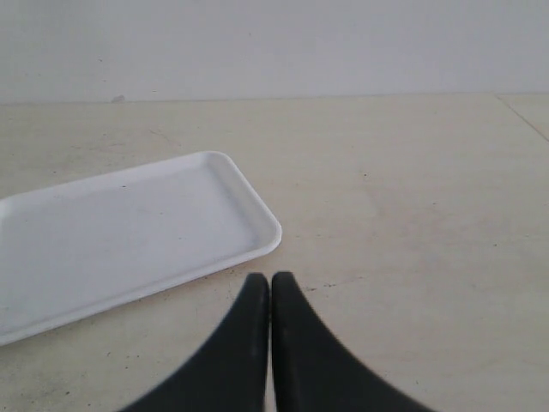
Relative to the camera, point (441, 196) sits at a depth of 45.1 cm.
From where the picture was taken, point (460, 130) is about 57.1 cm away.
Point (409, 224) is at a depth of 41.4 cm.
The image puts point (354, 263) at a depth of 37.1 cm.
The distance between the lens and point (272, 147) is 54.2 cm.
